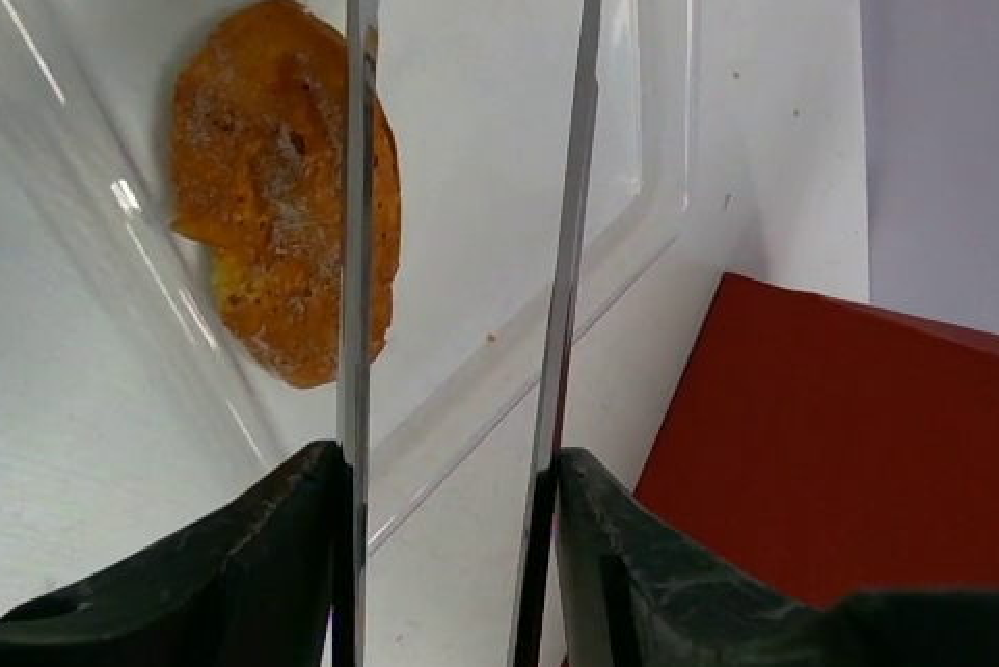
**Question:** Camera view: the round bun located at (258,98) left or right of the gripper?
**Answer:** left

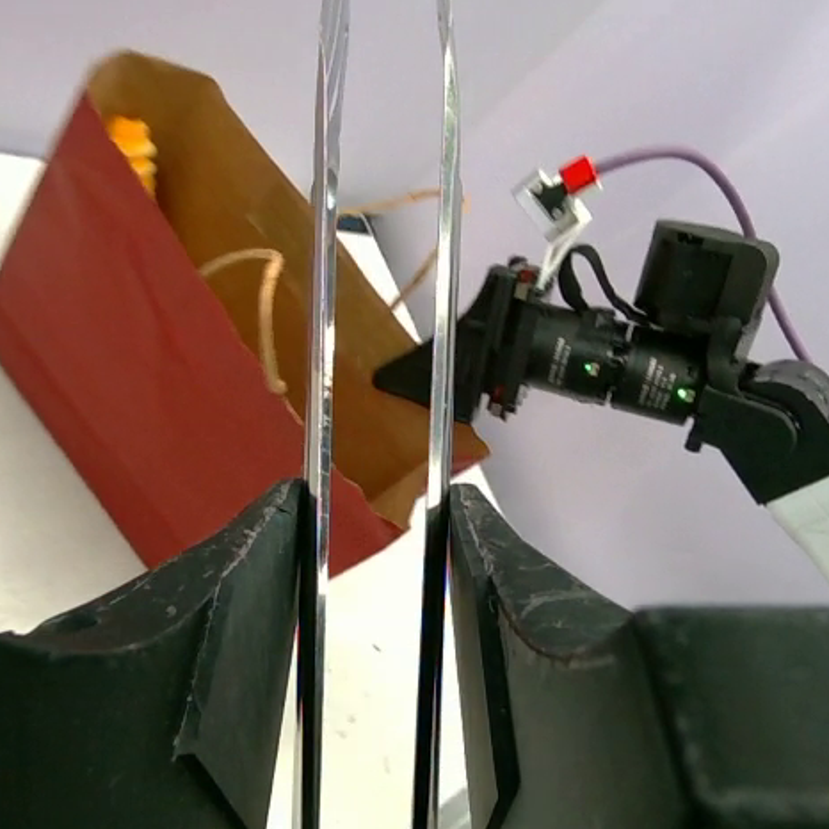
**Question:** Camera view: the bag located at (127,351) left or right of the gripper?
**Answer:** left

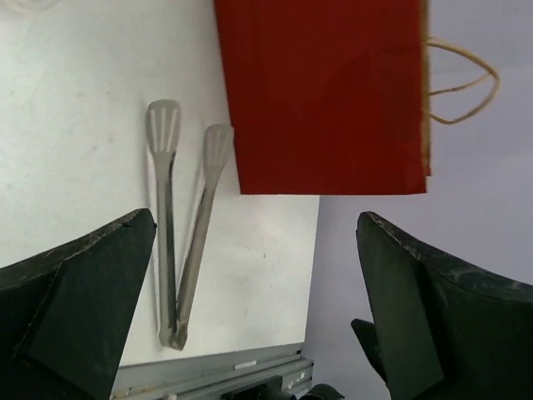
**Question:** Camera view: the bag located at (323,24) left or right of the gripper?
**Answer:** right

